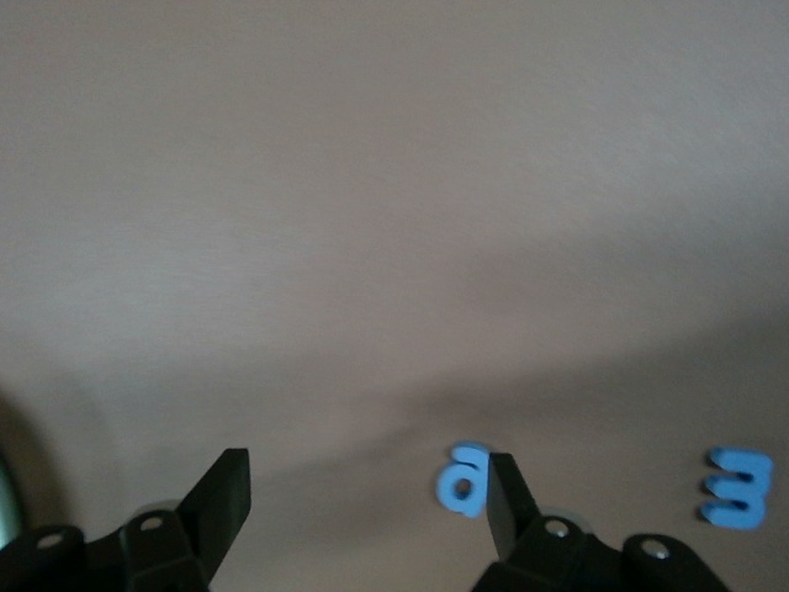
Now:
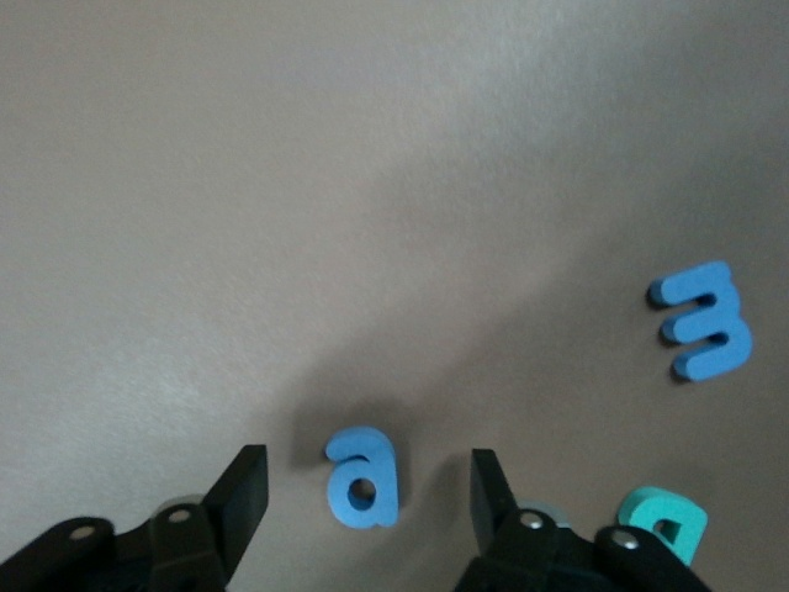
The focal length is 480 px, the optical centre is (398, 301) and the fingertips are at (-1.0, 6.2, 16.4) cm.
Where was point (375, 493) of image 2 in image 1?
[470, 491]
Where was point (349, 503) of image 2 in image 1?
[451, 494]
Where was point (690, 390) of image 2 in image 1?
[705, 527]
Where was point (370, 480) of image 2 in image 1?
[470, 481]
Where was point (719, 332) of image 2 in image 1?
[743, 501]
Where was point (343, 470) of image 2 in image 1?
[452, 470]
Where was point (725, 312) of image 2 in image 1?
[754, 491]
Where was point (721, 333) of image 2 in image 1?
[745, 503]
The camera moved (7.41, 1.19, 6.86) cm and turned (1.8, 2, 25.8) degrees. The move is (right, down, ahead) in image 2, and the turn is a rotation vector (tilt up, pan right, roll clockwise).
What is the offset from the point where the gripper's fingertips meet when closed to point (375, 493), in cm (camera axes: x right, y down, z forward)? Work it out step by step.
In image 1: (470, 491)
Lens distortion: small
With the camera's turn undone = (470, 491) rotated by (-1.8, -2, -25.8) degrees = (533, 460)
Parallax in x = 533 − 375 = 158 px
Pixels from centre = 533 − 398 = 135 px
Depth = (focal length × move right − pixels from centre × move ahead) ÷ parallax = (480 × 7.41 − 135 × 6.86) ÷ 158 = (3556.8 − 926.1) ÷ 158 = 2630.7 ÷ 158 = 16.6 cm
Right of the camera = (x − centre x) × depth ÷ focal length = (375 − 398) × 16.6 ÷ 480 = -0.8 cm
Down from the camera = (y − centre y) × depth ÷ focal length = (493 − 301) × 16.6 ÷ 480 = 6.6 cm
Offset = (right, down, depth) − fingertips = (-0.8, 6.6, 16.6) − (-1.0, 6.2, 16.4) = (0.2, 0.4, 0.2) cm
Between the fingers? yes
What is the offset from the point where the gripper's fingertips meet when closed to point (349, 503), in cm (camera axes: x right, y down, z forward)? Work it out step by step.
In image 1: (451, 494)
Lens distortion: small
With the camera's turn undone = (451, 494) rotated by (-1.8, -2, -25.8) degrees = (518, 471)
Parallax in x = 518 − 349 = 169 px
Pixels from centre = 518 − 398 = 120 px
Depth = (focal length × move right − pixels from centre × move ahead) ÷ parallax = (480 × 7.41 − 120 × 6.86) ÷ 169 = (3556.8 − 823.2) ÷ 169 = 2733.6 ÷ 169 = 16.2 cm
Right of the camera = (x − centre x) × depth ÷ focal length = (349 − 398) × 16.2 ÷ 480 = -1.7 cm
Down from the camera = (y − centre y) × depth ÷ focal length = (503 − 301) × 16.2 ÷ 480 = 6.8 cm
Offset = (right, down, depth) − fingertips = (-1.7, 6.8, 16.2) − (-1.0, 6.2, 16.4) = (-0.7, 0.6, -0.2) cm
Between the fingers? yes
